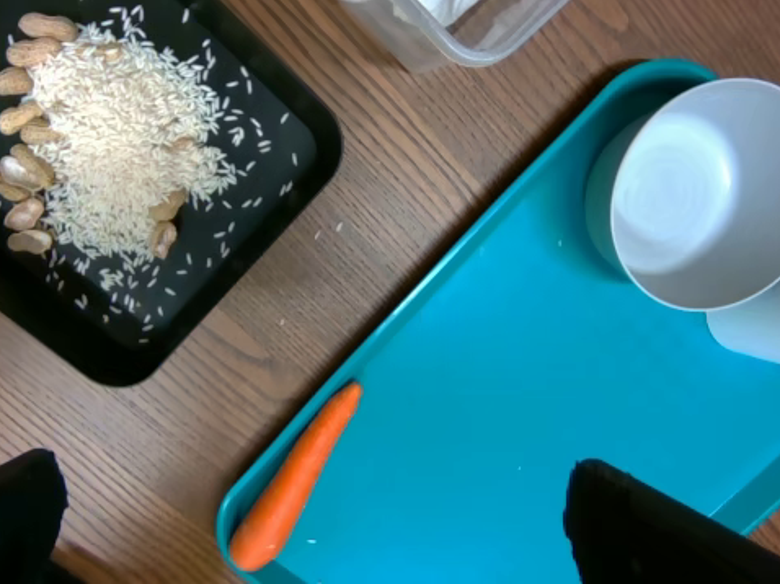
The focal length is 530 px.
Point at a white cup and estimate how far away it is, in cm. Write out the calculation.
Location: (712, 190)
Edges: (659, 110), (771, 284)
Span in the image = √((771 - 659)² + (284 - 110)²) = 207 px
Actual span ≈ 11.4 cm
Depth = focal length · actual span / span in the image = 530 · 11.4 / 207 = 29.2 cm
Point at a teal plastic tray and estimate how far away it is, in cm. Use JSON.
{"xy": [527, 369], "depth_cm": 34.0}
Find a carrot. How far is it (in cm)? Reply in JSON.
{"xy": [261, 534], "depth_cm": 32.0}
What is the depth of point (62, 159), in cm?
28.1
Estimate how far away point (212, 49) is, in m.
0.280
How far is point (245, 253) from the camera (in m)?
0.307
